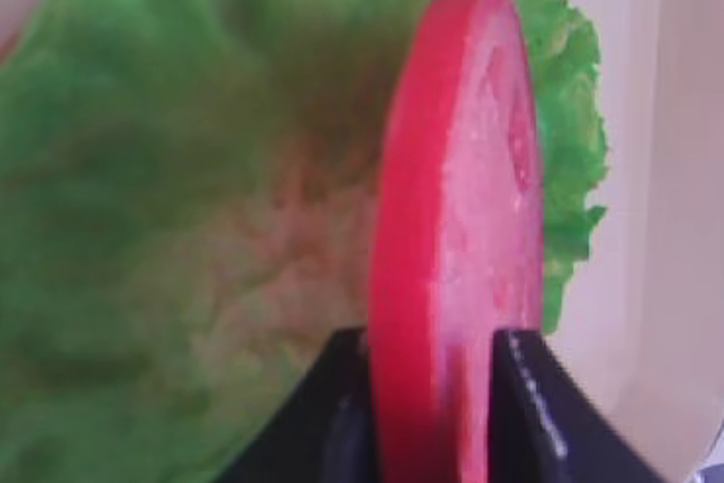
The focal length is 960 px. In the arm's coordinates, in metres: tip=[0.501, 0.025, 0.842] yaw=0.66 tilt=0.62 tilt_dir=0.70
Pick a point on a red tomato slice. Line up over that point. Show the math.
Red tomato slice: pixel (458, 268)
Where the gripper would land: (292, 255)
Gap right in the picture ≈ -0.007 m (measured in the arm's xy plane; from this camera angle, the point appears right of the landing spot)
Gap up in the picture ≈ 0.021 m
Picture right, in the arm's axes = (cos(yaw), sin(yaw)) = (cos(0.66), sin(0.66)) = (0.790, 0.613)
Picture up, in the arm's axes = (-sin(yaw), cos(yaw)) = (-0.613, 0.790)
Move = gap right * picture right + gap up * picture up = -0.007 * (0.790, 0.613) + 0.021 * (-0.613, 0.790) = (-0.018, 0.012) m
New position = tip + move = (0.501, 0.025) + (-0.018, 0.012) = (0.483, 0.037) m
Distance to move = sqrt((-0.018)^2 + 0.012^2) = 0.022 m
Lined up before moving (within 0.02 m)? 0.022 >= 0.02, so no
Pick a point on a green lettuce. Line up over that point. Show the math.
Green lettuce: pixel (159, 268)
Where the gripper would land: (292, 255)
Gap right in the picture ≈ -0.022 m
Gap up in the picture ≈ 0.004 m
Picture right, in the arm's axes = (cos(yaw), sin(yaw)) = (cos(0.66), sin(0.66)) = (0.790, 0.613)
Picture up, in the arm's axes = (-sin(yaw), cos(yaw)) = (-0.613, 0.790)
Move = gap right * picture right + gap up * picture up = -0.022 * (0.790, 0.613) + 0.004 * (-0.613, 0.790) = (-0.020, -0.010) m
New position = tip + move = (0.501, 0.025) + (-0.020, -0.010) = (0.481, 0.015) m
Distance to move = sqrt((-0.020)^2 + (-0.010)^2) = 0.022 m
Lined up before moving (within 0.02 m)? 0.022 >= 0.02, so no
